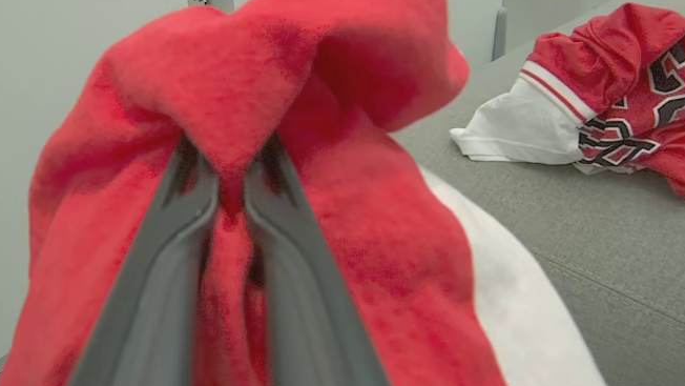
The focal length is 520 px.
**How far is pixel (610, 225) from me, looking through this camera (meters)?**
0.464

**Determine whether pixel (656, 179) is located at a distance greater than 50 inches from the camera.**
Nope.

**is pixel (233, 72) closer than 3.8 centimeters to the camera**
Nope.

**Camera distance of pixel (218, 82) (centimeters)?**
8.2

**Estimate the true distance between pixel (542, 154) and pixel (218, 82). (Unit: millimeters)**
458

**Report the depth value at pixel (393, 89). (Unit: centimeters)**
10.6

